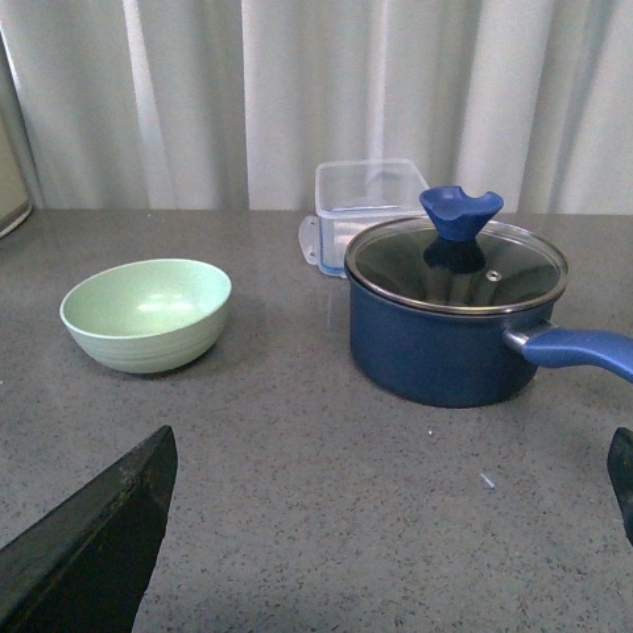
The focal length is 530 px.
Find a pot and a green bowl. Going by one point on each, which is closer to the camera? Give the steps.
Pot: pixel (446, 336), depth: about 35.6 cm
Green bowl: pixel (149, 315), depth: about 48.7 cm
Compare the depths: 35.6 < 48.7
Answer: pot
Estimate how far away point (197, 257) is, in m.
0.63
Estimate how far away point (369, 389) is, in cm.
41.3
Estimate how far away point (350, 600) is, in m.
0.27
